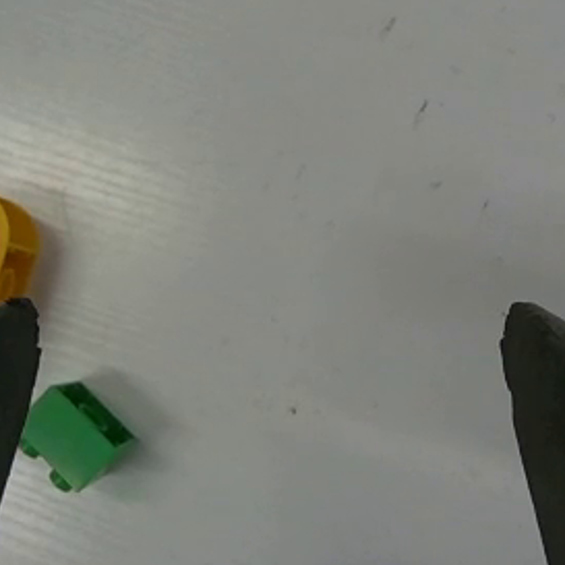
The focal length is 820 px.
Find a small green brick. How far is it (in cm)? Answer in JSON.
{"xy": [69, 431], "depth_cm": 27.1}
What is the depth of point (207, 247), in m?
0.309
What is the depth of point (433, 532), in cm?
29.2
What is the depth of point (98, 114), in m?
0.318
